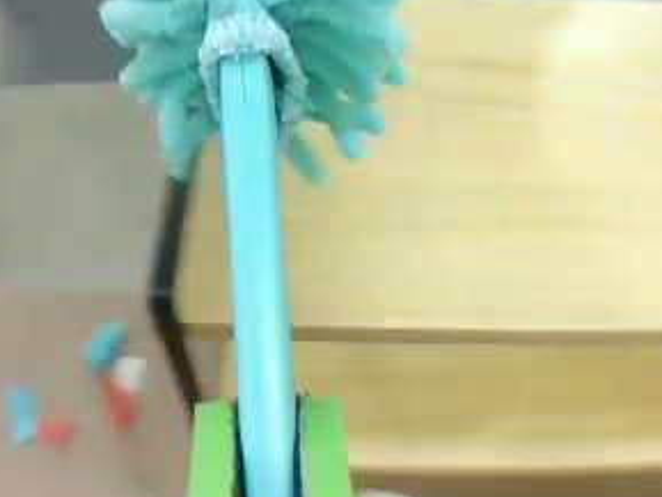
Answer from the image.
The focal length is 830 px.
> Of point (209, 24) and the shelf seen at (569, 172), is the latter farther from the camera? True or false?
true
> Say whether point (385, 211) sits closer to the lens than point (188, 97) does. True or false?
false
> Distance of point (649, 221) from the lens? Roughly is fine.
0.35 m
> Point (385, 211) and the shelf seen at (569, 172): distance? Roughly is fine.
0.09 m
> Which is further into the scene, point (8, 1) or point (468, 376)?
point (8, 1)
